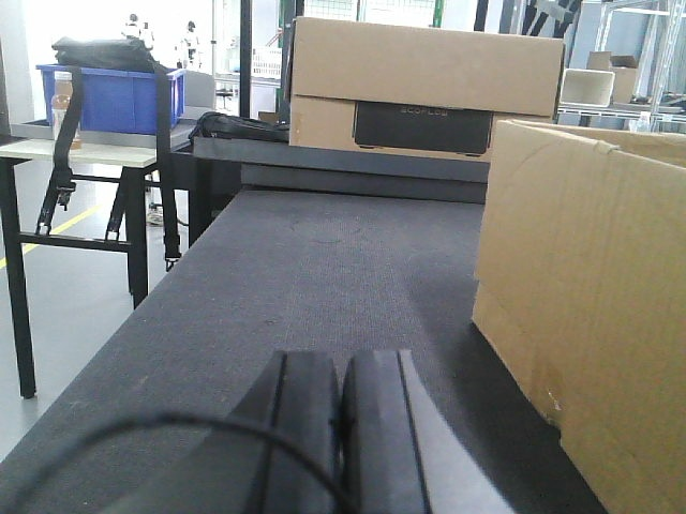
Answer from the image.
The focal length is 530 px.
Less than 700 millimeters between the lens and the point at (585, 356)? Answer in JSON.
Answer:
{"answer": true}
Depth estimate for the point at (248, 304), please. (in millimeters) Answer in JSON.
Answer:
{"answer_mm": 543}
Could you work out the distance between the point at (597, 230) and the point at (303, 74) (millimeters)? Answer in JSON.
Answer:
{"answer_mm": 765}
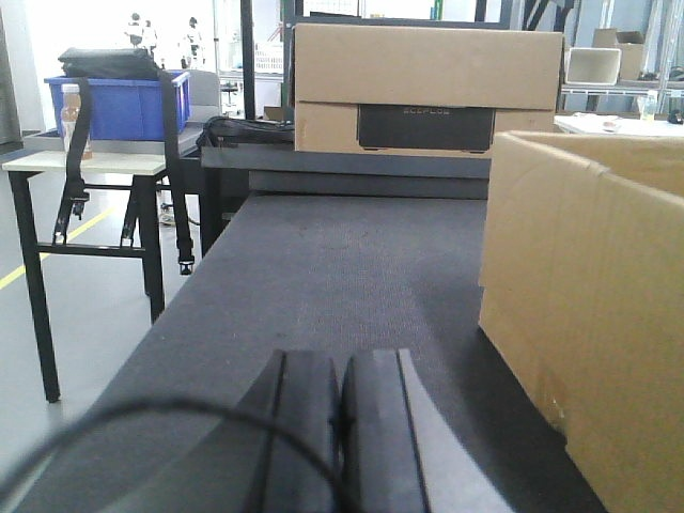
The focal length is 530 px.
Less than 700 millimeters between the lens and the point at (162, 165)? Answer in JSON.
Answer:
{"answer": false}
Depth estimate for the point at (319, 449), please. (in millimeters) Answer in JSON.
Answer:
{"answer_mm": 77}
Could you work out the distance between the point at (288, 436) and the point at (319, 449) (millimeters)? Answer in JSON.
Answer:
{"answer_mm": 5}
